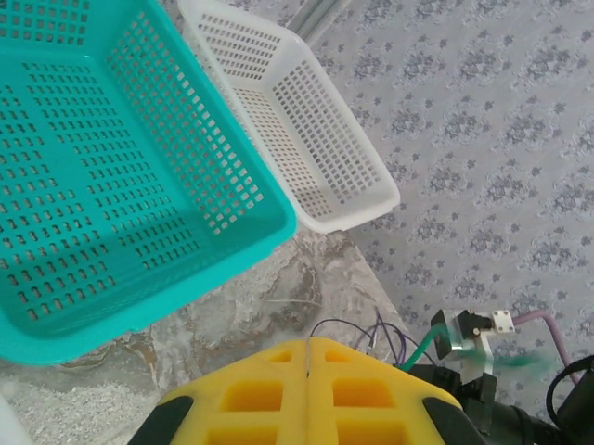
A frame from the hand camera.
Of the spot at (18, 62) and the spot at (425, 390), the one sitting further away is the spot at (18, 62).
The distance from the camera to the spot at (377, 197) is 22.5 in.
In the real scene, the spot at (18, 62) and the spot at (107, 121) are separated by 3.7 in, point to point.
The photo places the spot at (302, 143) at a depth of 25.1 in.
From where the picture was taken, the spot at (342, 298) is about 20.7 in away.
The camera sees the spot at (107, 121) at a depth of 15.8 in.
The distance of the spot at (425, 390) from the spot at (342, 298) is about 18.5 in.
